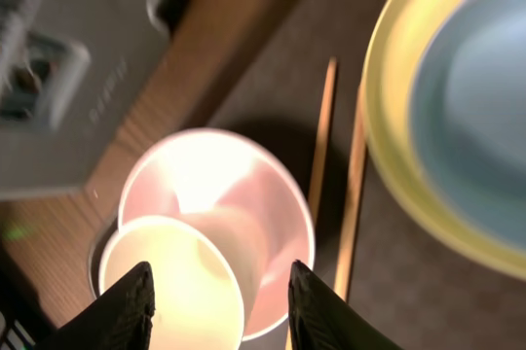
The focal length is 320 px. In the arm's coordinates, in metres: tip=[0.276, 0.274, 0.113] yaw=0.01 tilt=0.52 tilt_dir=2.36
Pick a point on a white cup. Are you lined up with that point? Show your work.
White cup: at (230, 248)
Where the gripper would land: (287, 216)
Offset right in the image ≈ -0.012 m
Offset up in the image ≈ -0.002 m
Image right, in the arm's axes = (cos(yaw), sin(yaw)) = (cos(0.01), sin(0.01)) = (1.000, 0.010)
Image up, in the arm's axes = (-sin(yaw), cos(yaw)) = (-0.010, 1.000)
Move = offset right × image right + offset up × image up = -0.012 × (1.000, 0.010) + (-0.002) × (-0.010, 1.000) = (-0.012, -0.002) m
New position = tip + move = (0.276, 0.274) + (-0.012, -0.002) = (0.264, 0.272) m
Length of the move = √((-0.012)² + (-0.002)²) = 0.012 m
Lined up (within 0.02 m)? 0.012 < 0.02, so yes
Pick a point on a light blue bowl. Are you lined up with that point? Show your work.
Light blue bowl: at (471, 88)
Where the gripper would land: (287, 216)
Offset right in the image ≈ 0.095 m
Offset up in the image ≈ 0.075 m
Image right, in the arm's axes = (cos(yaw), sin(yaw)) = (cos(0.01), sin(0.01)) = (1.000, 0.010)
Image up, in the arm's axes = (-sin(yaw), cos(yaw)) = (-0.010, 1.000)
Move = offset right × image right + offset up × image up = 0.095 × (1.000, 0.010) + 0.075 × (-0.010, 1.000) = (0.094, 0.076) m
New position = tip + move = (0.276, 0.274) + (0.094, 0.076) = (0.370, 0.350) m
Length of the move = √(0.094² + 0.076²) = 0.121 m
Lined up (within 0.02 m)? 0.121 ≥ 0.02, so no
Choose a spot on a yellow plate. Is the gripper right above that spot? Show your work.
Yellow plate: at (411, 19)
Where the gripper would land: (287, 216)
Offset right in the image ≈ 0.064 m
Offset up in the image ≈ 0.111 m
Image right, in the arm's axes = (cos(yaw), sin(yaw)) = (cos(0.01), sin(0.01)) = (1.000, 0.010)
Image up, in the arm's axes = (-sin(yaw), cos(yaw)) = (-0.010, 1.000)
Move = offset right × image right + offset up × image up = 0.064 × (1.000, 0.010) + 0.111 × (-0.010, 1.000) = (0.063, 0.112) m
New position = tip + move = (0.276, 0.274) + (0.063, 0.112) = (0.339, 0.386) m
Length of the move = √(0.063² + 0.112²) = 0.129 m
Lined up (within 0.02 m)? 0.129 ≥ 0.02, so no
